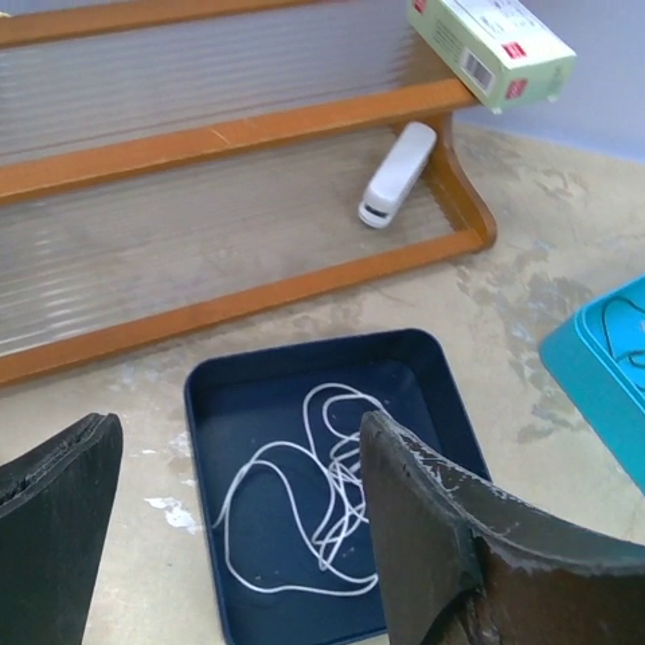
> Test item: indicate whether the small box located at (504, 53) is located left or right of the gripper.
The answer is right.
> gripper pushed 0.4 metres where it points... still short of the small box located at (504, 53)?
No
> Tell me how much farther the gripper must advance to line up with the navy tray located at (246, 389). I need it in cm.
17.9 centimetres ahead.
